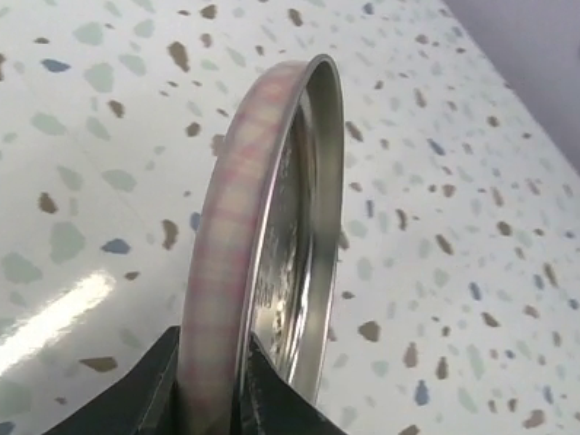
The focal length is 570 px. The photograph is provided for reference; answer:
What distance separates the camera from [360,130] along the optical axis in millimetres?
479

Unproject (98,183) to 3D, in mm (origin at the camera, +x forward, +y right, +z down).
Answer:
(315, -108, -19)

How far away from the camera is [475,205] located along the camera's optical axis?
0.54m

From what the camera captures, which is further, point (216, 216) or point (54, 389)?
point (54, 389)

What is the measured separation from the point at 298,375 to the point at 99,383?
0.377 feet

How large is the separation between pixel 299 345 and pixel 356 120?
0.30 metres

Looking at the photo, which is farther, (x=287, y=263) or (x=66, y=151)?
(x=66, y=151)

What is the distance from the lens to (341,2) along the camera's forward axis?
54.9 centimetres

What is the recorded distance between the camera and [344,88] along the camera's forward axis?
49.2 cm

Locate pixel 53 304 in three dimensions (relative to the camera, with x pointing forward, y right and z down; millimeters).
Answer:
(270, -117, 43)

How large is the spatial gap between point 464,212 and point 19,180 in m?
0.38

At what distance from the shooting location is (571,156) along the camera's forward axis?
2.357 ft

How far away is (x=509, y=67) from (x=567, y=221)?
0.658 feet

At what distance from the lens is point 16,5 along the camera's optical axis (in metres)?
0.33

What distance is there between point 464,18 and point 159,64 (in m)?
0.46

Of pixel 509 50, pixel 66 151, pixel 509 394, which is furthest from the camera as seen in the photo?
pixel 509 50

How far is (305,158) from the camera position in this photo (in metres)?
0.19

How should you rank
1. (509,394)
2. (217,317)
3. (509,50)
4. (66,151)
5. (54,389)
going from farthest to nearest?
(509,50) > (509,394) > (66,151) > (54,389) > (217,317)

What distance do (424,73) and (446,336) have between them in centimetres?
27.5

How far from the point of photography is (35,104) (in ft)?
1.02

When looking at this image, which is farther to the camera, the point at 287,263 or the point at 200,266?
the point at 287,263

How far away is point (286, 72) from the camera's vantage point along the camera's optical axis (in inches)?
5.20

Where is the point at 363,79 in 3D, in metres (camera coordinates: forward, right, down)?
(0.514, 0.064, -0.121)
